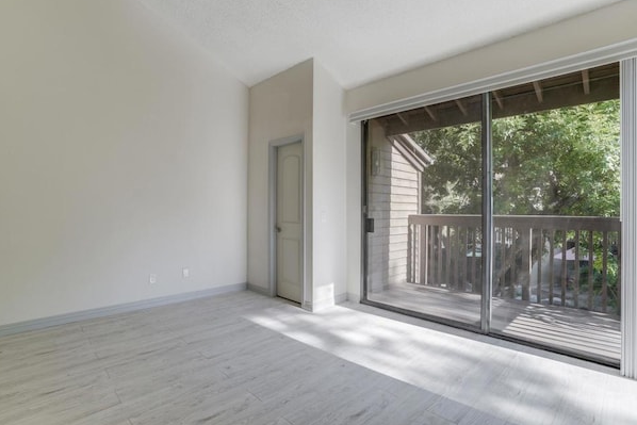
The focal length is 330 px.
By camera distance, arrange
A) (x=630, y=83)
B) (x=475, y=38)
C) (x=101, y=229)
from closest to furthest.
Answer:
(x=630, y=83) → (x=475, y=38) → (x=101, y=229)

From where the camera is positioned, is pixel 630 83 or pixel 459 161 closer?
pixel 630 83

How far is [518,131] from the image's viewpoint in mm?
3036

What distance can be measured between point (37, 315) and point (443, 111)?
15.4 feet

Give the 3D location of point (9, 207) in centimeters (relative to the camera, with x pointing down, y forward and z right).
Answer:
(-5, 323, -300)

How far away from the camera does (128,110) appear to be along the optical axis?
394 cm

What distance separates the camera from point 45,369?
2.61 metres

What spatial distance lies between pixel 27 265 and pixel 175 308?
1518mm

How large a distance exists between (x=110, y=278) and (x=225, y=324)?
149 centimetres

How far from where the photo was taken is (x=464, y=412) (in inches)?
80.0

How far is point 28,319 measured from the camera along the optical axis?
11.0 ft

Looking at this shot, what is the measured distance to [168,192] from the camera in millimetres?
4265

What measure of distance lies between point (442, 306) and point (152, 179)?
374cm

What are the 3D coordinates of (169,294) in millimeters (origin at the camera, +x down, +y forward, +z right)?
(1057, 4285, -1915)

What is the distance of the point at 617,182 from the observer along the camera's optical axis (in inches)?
101

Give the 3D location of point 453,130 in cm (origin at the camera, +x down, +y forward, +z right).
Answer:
(-86, 344, 141)

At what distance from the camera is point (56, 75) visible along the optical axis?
3.48 meters

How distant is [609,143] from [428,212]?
5.28 feet

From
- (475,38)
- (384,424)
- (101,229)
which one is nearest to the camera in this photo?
(384,424)

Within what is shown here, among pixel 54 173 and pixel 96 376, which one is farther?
pixel 54 173

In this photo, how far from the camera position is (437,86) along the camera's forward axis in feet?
11.3

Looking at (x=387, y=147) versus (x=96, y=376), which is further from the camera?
(x=387, y=147)

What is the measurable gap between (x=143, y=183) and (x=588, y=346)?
480 centimetres
